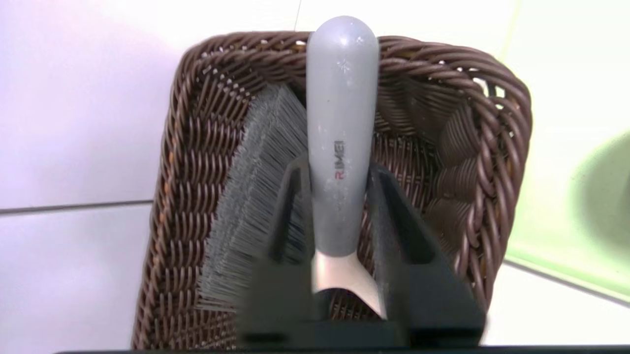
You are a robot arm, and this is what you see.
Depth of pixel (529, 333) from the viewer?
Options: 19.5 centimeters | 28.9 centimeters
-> 19.5 centimeters
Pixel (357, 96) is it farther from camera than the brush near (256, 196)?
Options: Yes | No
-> No
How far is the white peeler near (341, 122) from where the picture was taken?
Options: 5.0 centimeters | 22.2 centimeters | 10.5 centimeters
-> 10.5 centimeters
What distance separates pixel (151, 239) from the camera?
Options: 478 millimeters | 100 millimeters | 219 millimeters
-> 219 millimeters
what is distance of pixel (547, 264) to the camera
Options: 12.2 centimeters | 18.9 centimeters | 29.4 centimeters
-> 18.9 centimeters
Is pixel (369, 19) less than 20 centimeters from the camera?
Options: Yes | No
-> No
